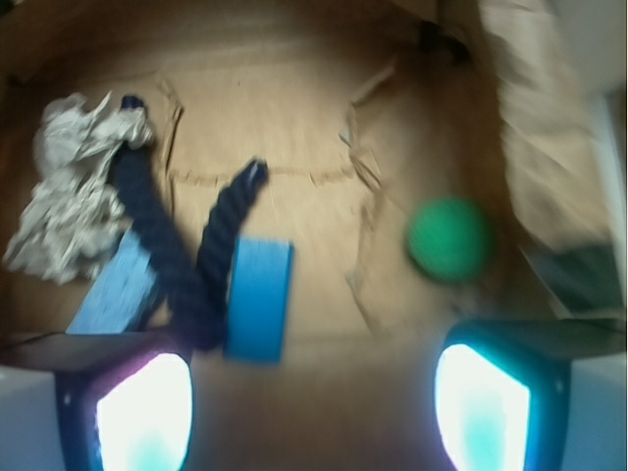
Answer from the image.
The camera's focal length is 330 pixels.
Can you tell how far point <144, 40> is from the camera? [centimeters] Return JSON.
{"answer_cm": 16.9}
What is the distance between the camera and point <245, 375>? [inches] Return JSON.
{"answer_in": 6.4}
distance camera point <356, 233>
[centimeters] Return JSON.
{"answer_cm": 17.1}
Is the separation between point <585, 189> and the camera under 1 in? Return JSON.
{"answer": false}
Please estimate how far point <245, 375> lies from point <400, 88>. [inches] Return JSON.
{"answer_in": 6.8}
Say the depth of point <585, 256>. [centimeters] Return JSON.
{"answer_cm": 7.5}
